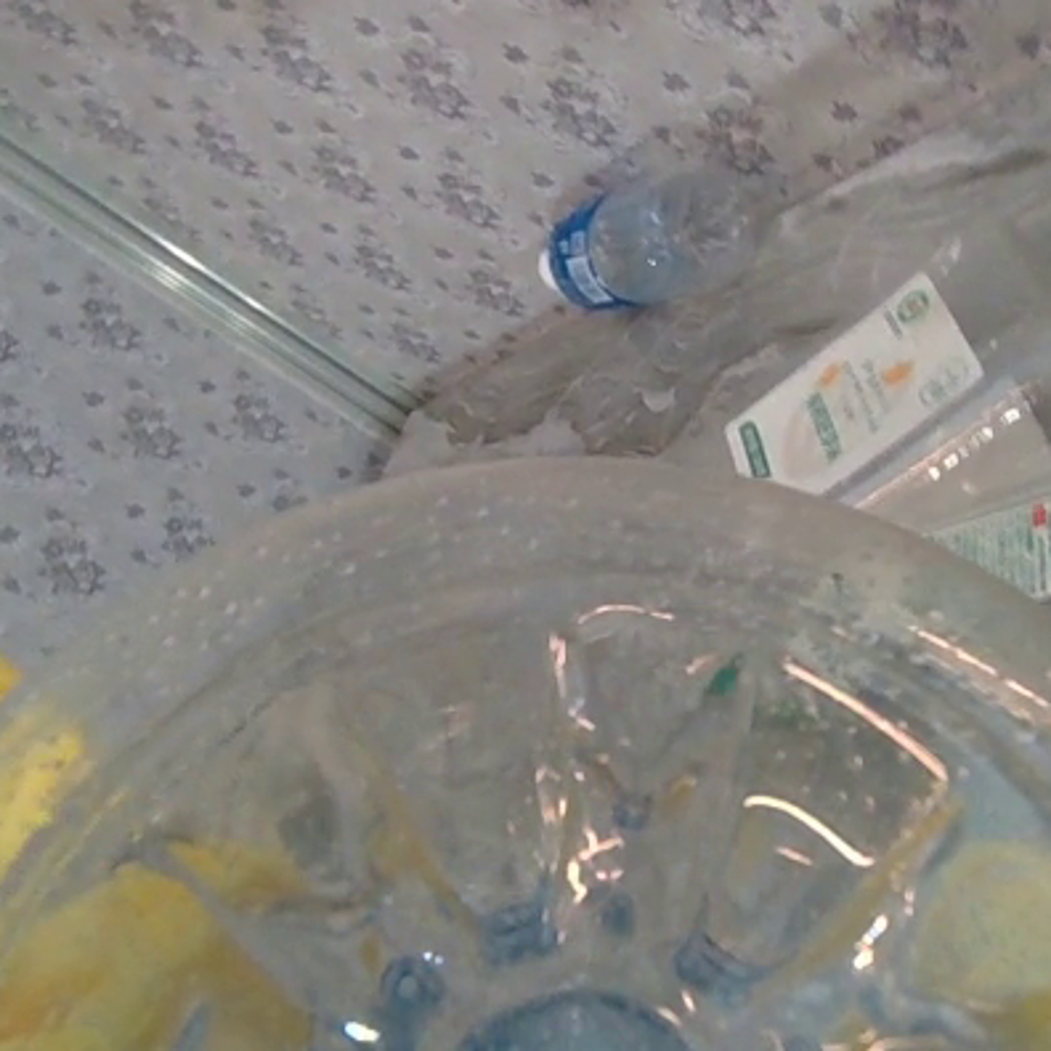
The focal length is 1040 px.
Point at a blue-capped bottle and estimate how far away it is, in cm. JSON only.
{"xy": [675, 234], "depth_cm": 57.8}
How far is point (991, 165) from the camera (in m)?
0.42
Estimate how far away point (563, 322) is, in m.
0.69
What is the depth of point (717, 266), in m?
0.56
